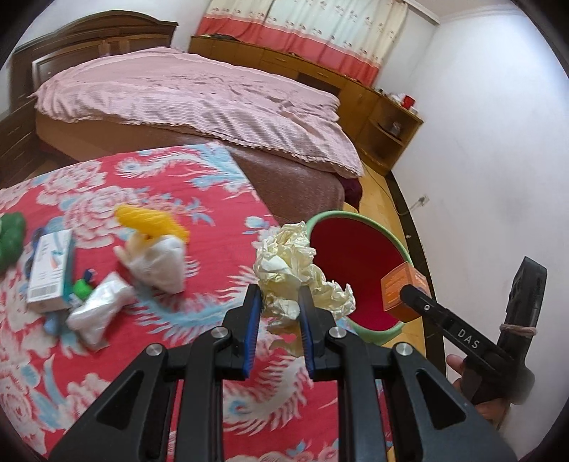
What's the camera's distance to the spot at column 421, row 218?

Approx. 141.2 cm

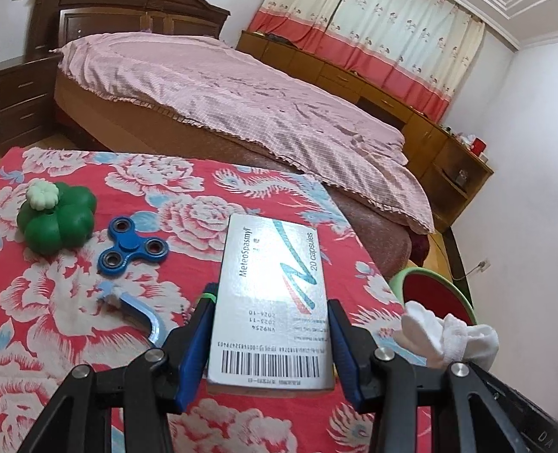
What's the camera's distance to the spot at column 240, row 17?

Approx. 243.0 cm

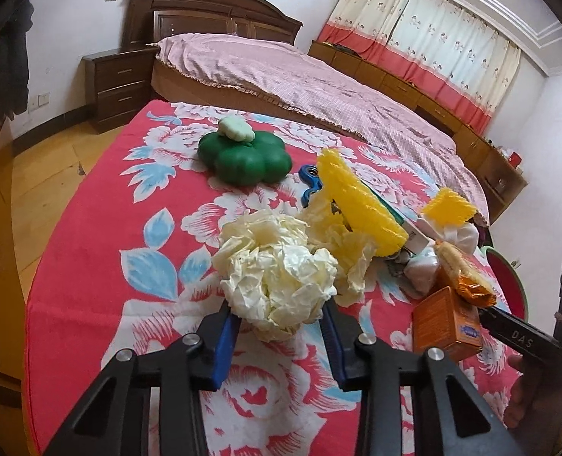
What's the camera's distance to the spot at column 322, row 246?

Approx. 12.7 cm

